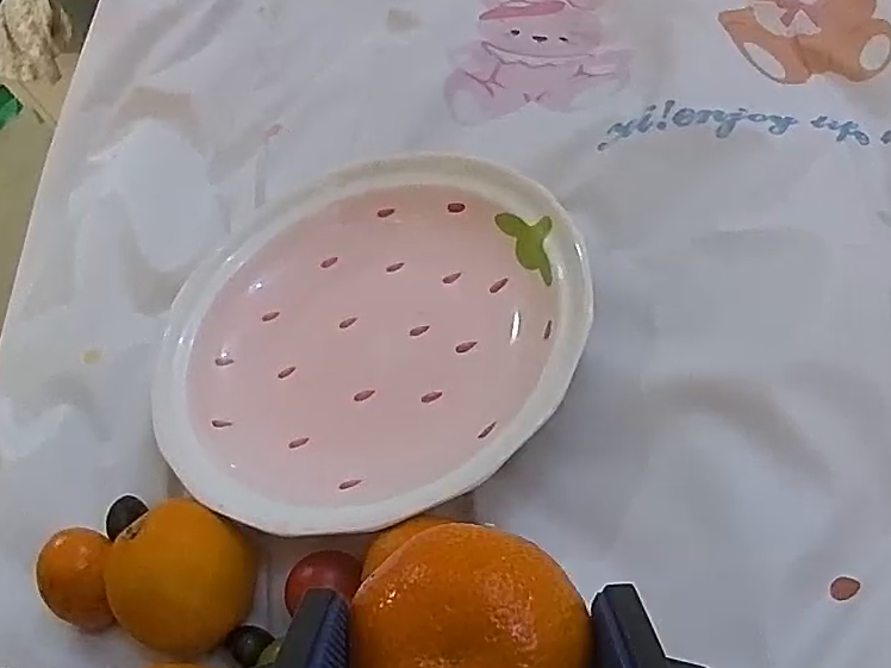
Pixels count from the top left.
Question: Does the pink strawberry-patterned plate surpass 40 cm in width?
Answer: No.

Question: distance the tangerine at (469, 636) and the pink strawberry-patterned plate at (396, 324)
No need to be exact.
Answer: About 24 cm.

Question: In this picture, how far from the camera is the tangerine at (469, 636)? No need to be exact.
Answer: About 11 cm.

